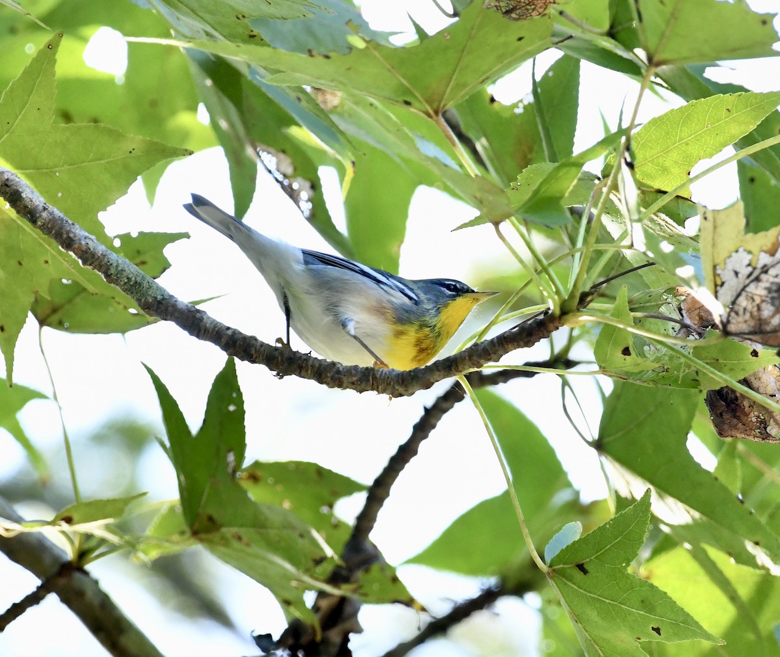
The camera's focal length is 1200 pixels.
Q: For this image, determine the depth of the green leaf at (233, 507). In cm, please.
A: The depth is 40.6cm.
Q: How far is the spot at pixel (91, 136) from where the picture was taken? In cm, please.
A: The camera is 37.0cm from the spot at pixel (91, 136).
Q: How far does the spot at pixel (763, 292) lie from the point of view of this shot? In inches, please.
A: That's 11.9in.
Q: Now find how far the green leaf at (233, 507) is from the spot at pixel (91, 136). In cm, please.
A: I'd say 13.1cm.
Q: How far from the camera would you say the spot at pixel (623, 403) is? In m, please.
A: Its depth is about 0.420m.
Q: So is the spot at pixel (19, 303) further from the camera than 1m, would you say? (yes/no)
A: No.
